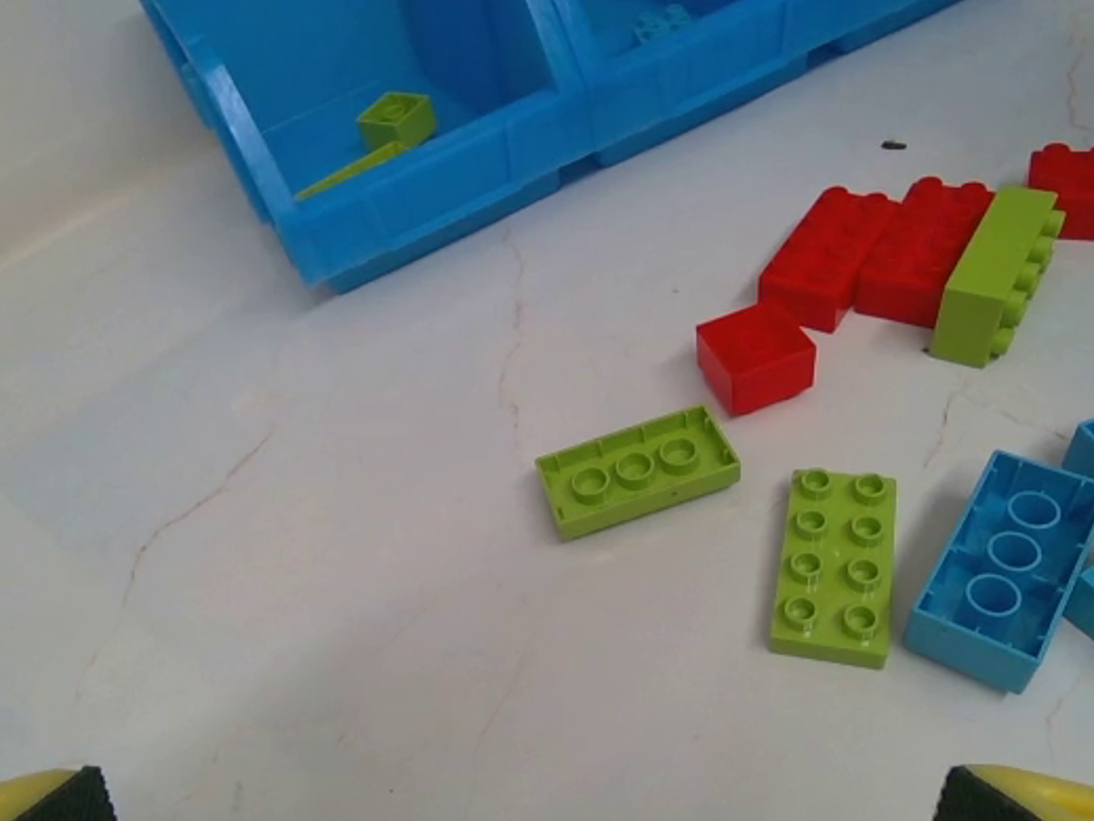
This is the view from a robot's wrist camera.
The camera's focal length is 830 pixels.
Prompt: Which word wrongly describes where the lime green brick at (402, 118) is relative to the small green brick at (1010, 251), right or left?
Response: right

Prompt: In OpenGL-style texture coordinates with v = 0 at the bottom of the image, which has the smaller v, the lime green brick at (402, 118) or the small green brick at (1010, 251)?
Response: the small green brick

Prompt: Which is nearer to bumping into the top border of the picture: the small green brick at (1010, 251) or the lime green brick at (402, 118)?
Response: the lime green brick

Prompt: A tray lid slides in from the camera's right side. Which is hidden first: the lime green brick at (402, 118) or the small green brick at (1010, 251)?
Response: the small green brick

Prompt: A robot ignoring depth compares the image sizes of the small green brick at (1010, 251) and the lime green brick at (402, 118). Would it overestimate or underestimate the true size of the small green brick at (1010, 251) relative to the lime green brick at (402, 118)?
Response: overestimate

